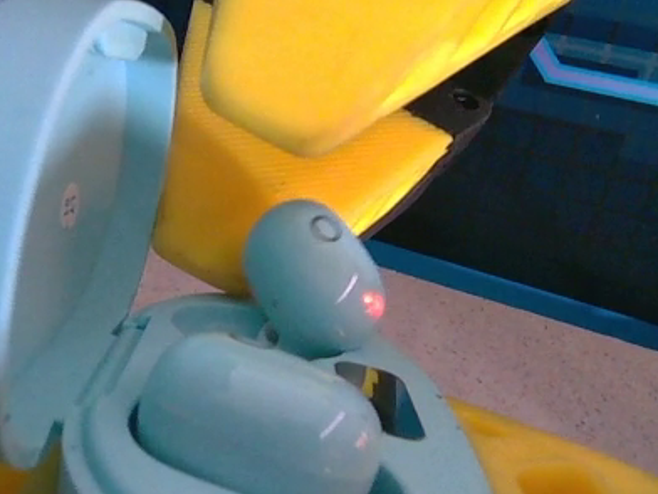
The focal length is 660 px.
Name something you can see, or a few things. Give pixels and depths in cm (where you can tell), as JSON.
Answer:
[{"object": "lid", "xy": [32, 244]}, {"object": "small red light", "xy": [371, 299], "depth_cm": 7.6}]

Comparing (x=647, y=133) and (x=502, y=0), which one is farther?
(x=647, y=133)

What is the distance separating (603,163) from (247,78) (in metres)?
0.620

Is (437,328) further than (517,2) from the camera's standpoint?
Yes

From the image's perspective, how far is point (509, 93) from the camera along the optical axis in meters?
0.622

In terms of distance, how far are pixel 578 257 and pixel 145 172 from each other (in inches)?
25.23

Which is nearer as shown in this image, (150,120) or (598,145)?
(150,120)

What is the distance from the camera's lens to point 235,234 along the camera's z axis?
87mm

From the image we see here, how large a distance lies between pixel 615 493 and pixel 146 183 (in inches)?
2.52

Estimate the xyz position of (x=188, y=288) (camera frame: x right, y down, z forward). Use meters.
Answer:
(-0.124, 0.036, 0.571)

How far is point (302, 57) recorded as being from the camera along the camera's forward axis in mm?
64

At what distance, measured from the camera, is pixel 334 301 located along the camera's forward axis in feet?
0.241

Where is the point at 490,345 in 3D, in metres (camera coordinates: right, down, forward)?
(0.135, 0.082, 0.576)

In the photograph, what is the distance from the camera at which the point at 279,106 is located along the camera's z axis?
0.065 m

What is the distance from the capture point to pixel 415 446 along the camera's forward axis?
63mm

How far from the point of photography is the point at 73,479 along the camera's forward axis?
5.0cm

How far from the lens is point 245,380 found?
53mm

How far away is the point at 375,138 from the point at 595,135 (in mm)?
558
